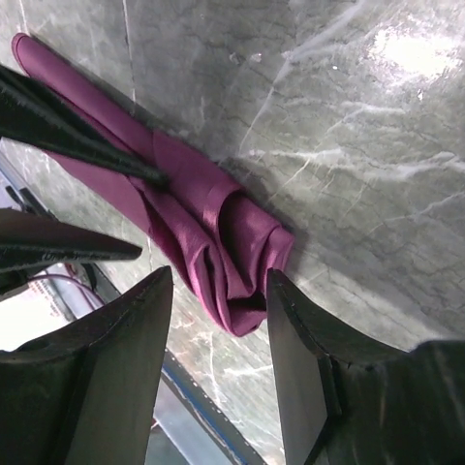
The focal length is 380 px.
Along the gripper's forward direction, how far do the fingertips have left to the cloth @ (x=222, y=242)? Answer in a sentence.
Measured along the approach axis, the fingertips are short of the cloth @ (x=222, y=242) by 2.4 cm.
